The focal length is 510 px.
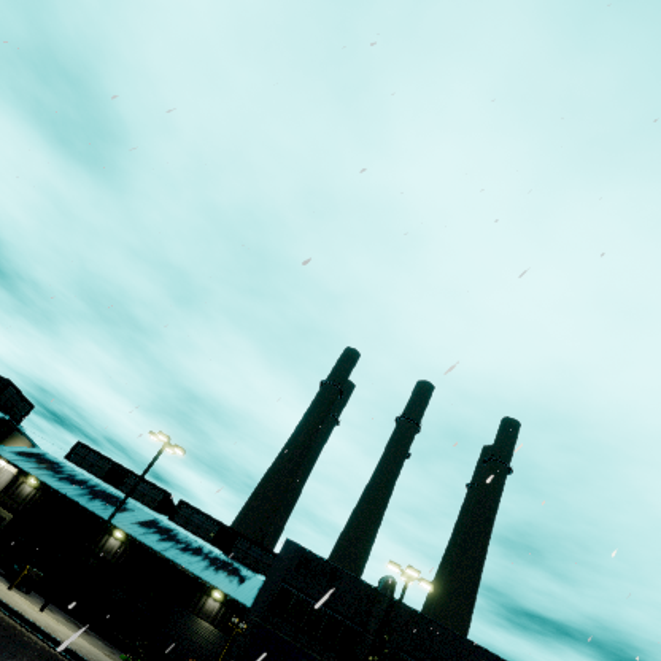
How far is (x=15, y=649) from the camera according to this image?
53.5ft

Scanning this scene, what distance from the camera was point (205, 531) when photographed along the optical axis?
148 ft

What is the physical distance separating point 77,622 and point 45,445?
23246mm

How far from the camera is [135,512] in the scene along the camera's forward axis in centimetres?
4115

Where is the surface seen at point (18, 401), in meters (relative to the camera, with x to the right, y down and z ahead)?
(-27.63, 6.29, 45.21)

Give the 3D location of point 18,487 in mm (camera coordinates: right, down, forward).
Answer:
(-26462, 13289, 43520)

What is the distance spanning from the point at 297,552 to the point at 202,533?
1404 centimetres

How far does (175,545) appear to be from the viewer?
38.1 metres

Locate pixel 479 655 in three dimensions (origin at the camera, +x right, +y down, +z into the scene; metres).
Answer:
(9.06, 19.82, 31.62)

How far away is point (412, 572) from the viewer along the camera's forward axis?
85.0 feet

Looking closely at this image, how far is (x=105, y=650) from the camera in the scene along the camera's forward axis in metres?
27.9

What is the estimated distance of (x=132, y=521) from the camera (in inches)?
1521

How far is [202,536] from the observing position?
1766 inches

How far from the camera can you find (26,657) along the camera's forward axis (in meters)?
16.2

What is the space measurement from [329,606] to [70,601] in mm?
16988
